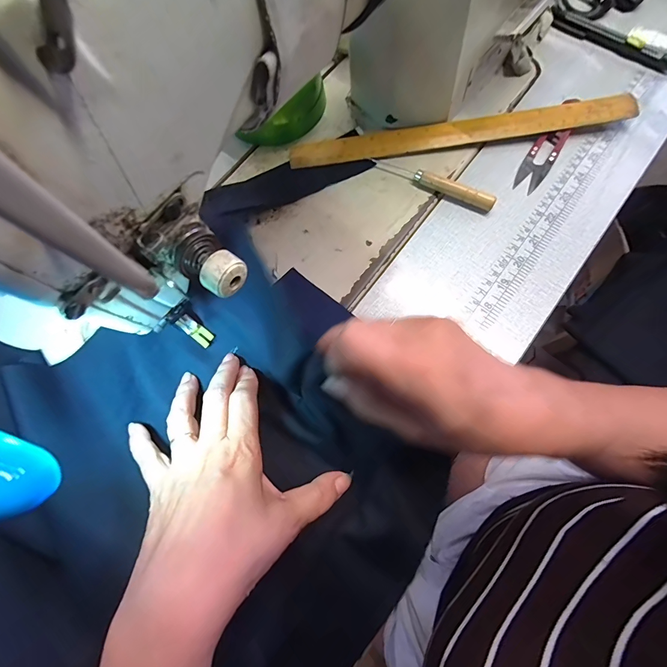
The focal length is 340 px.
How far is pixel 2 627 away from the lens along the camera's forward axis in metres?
0.21

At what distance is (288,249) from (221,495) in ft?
0.65

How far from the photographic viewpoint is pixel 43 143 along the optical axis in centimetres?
9.6

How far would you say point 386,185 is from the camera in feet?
1.01

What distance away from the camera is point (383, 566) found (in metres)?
0.22

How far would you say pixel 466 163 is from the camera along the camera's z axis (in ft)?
1.02

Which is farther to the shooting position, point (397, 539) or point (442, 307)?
point (442, 307)

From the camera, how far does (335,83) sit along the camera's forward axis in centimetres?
34.9

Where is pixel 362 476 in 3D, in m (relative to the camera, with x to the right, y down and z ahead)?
(0.019, 0.096, 0.229)

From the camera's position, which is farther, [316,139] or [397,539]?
[316,139]

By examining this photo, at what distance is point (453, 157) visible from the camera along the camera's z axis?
1.022 ft

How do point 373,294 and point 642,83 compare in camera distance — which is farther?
point 642,83

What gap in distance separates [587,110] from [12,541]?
54.1 centimetres

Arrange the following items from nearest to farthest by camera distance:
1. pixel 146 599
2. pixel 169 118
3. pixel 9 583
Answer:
pixel 169 118
pixel 146 599
pixel 9 583

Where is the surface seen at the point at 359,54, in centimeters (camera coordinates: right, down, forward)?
(2.2, -23.7, 28.9)

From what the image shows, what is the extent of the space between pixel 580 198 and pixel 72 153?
35.1cm

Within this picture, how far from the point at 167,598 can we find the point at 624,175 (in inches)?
17.31

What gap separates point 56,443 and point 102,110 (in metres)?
0.23

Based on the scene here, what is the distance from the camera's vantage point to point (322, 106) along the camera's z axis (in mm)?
335

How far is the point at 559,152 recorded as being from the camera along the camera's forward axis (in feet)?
0.98

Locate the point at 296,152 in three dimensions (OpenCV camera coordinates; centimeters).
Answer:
(-3.5, -17.1, 32.3)

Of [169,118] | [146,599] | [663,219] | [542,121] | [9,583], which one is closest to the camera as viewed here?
[169,118]

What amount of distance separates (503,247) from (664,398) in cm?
16.2
